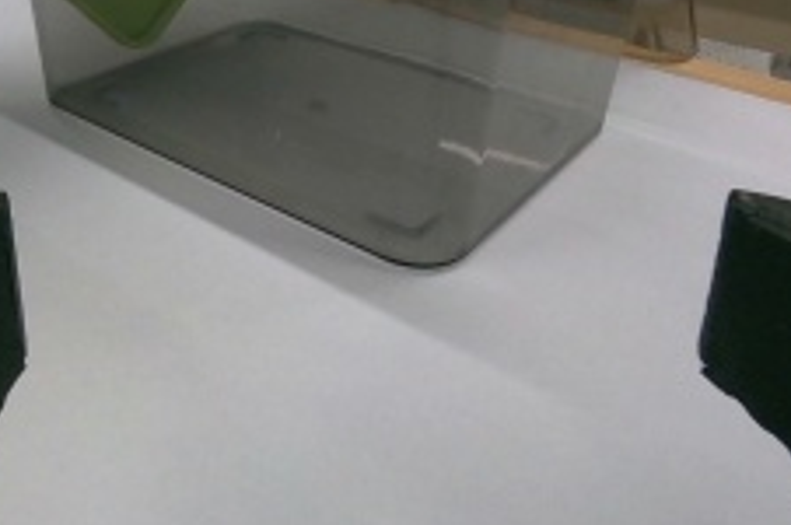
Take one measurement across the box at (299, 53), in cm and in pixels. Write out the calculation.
True span ≈ 25.3 cm
Endpoints: (35, 23), (609, 89)
Apparent span = √((609 − 35)² + (89 − 23)²) = 578 px
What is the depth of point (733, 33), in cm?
134.5
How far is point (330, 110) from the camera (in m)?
0.251
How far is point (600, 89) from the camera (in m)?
0.321
